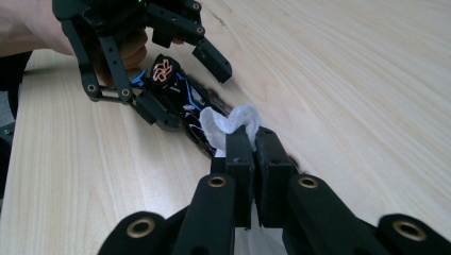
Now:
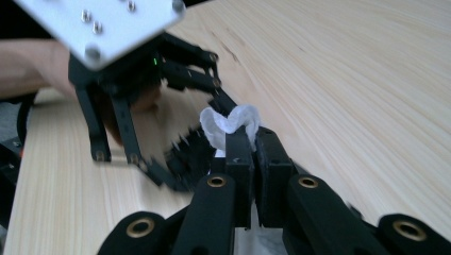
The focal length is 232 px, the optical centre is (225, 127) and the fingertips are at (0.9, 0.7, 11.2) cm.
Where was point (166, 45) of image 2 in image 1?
out of view
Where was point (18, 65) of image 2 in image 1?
[4, 19]
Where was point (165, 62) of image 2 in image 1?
[149, 4]
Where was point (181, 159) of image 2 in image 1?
[173, 100]
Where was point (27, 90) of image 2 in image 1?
[17, 52]
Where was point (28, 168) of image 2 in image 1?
[22, 125]
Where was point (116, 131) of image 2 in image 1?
[106, 71]
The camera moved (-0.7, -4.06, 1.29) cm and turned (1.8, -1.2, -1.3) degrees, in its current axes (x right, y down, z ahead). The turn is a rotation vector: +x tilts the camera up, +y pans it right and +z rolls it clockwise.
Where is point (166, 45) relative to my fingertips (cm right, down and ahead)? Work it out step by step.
In image 1: out of view, so can't triangulate
Estimated depth ≈ 18.5 cm
Right of the camera = (x - centre x) * depth / focal length = (166 - 225) * 18.5 / 232 = -4.7 cm
Down from the camera = (y - centre y) * depth / focal length = (45 - 127) * 18.5 / 232 = -6.5 cm
Offset = (right, down, depth) - fingertips = (-4.7, -6.5, 18.5) - (0.9, 0.7, 11.2) = (-5.6, -7.2, 7.3) cm
Would closing now pinch that exact spot? no
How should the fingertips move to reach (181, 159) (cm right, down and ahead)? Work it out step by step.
In image 1: (173, 100)
Lens distortion: small
With the camera's turn undone = (173, 100) rotated by (-1.8, 1.2, 1.3) degrees = (179, 106)
Parallax in y = 106 - 159 = -53 px
Pixels from centre = 106 - 127 = -21 px
Depth = (focal length * move down - pixels from centre * move ahead) / parallax = (232 * (-4.06) - (-21) * 1.29) / (-53) = (-941.92 - (-27.09)) / (-53) = -914.83 / (-53) = 17.3 cm
Right of the camera = (x - centre x) * depth / focal length = (181 - 225) * 17.3 / 232 = -3.3 cm
Down from the camera = (y - centre y) * depth / focal length = (159 - 127) * 17.3 / 232 = 2.4 cm
Offset = (right, down, depth) - fingertips = (-3.3, 2.4, 17.3) - (0.9, 0.7, 11.2) = (-4.2, 1.7, 6.1) cm
Would closing now pinch that exact spot? no
